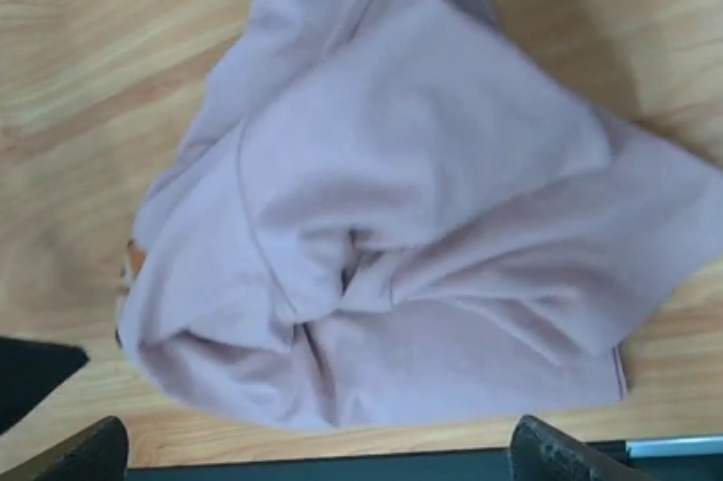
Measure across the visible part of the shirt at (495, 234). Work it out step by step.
True span ~ 27.1 cm
Edge pixels: (207, 86), (652, 315)
Span in pixels = sqrt((652 - 207)**2 + (315 - 86)**2) = 500 px
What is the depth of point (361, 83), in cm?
31.3
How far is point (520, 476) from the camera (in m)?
0.147
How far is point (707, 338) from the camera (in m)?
0.340
